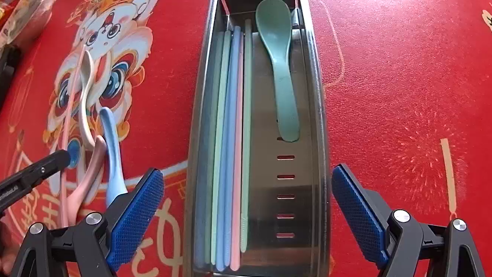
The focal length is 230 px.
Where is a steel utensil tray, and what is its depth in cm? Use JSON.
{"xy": [320, 123], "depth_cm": 14.8}
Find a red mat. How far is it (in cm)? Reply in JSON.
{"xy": [416, 49], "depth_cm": 19.3}
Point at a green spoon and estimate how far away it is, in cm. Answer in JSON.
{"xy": [281, 64], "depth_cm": 19.5}
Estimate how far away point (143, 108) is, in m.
0.231
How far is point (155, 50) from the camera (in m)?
0.260
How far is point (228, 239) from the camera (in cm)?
15.9
